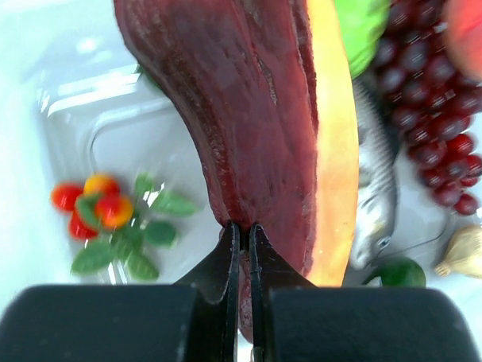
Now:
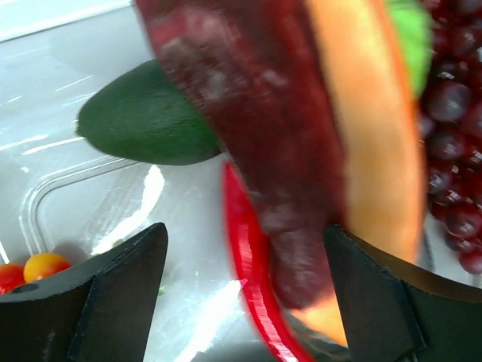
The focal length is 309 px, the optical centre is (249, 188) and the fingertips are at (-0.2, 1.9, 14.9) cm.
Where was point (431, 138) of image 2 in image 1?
[402, 86]
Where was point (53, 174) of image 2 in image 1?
[103, 120]
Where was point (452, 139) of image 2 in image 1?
[418, 87]
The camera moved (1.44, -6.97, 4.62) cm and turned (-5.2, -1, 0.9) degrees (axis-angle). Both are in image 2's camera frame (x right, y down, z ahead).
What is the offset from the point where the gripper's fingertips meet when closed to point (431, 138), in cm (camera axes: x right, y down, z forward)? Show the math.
Match in image 1: (402, 86)
Lens distortion: small
Without the rotation = (402, 86) rotated by (5.2, 1, -0.9) degrees = (412, 50)
Shift in y = 50 - 138 = -88 px
Pixels from centre = 50 - 188 = -138 px
Depth = (focal length * move down - pixels from centre * move ahead) / shift = (309 * (-6.97) - (-138) * 4.62) / (-88) = (-2153.73 - (-637.56)) / (-88) = -1516.17 / (-88) = 17.2 cm
Right of the camera ~ 10.3 cm
Down from the camera ~ -2.8 cm
Offset = (right, down, depth) - fingertips = (10.3, -2.8, 17.2) - (-0.2, 1.9, 14.9) = (10.5, -4.7, 2.3) cm
Is that point where the fingertips would close? no
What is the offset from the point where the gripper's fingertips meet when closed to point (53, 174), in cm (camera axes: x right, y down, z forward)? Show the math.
Match in image 1: (103, 120)
Lens distortion: small
Without the rotation = (103, 120) rotated by (5.2, 1, -0.9) degrees = (105, 93)
Shift in y = 93 - 174 = -81 px
Pixels from centre = 93 - 188 = -95 px
Depth = (focal length * move down - pixels from centre * move ahead) / shift = (309 * (-6.97) - (-95) * 4.62) / (-81) = (-2153.73 - (-438.9)) / (-81) = -1714.83 / (-81) = 21.2 cm
Right of the camera = (x - centre x) * depth / focal length = (53 - 249) * 21.2 / 309 = -13.4 cm
Down from the camera = (y - centre y) * depth / focal length = (174 - 188) * 21.2 / 309 = -1.0 cm
Offset = (right, down, depth) - fingertips = (-13.4, -1.0, 21.2) - (-0.2, 1.9, 14.9) = (-13.2, -2.9, 6.3) cm
Is that point where the fingertips would close? no
